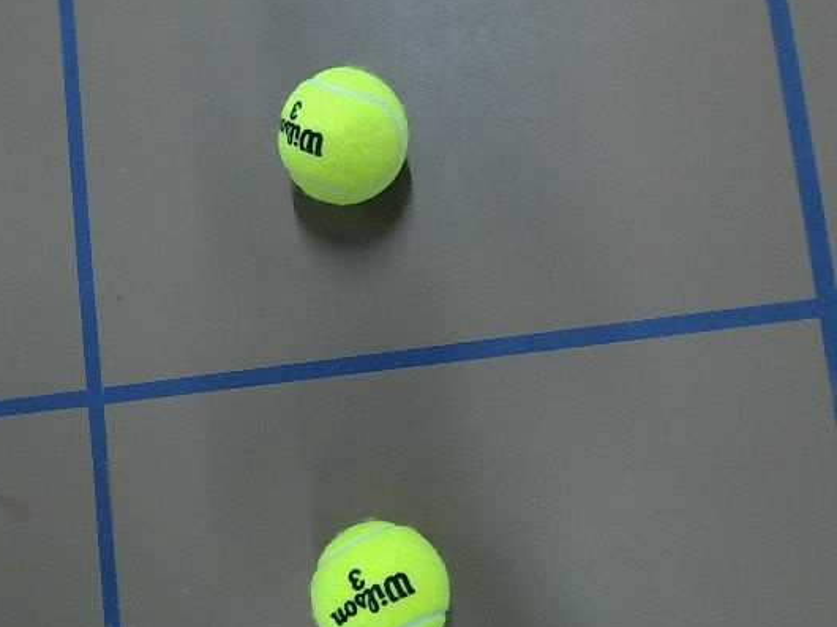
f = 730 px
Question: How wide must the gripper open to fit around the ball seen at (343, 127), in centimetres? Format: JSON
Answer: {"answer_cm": 6.6}

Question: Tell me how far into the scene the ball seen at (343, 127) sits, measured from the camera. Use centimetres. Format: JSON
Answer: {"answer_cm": 35.3}

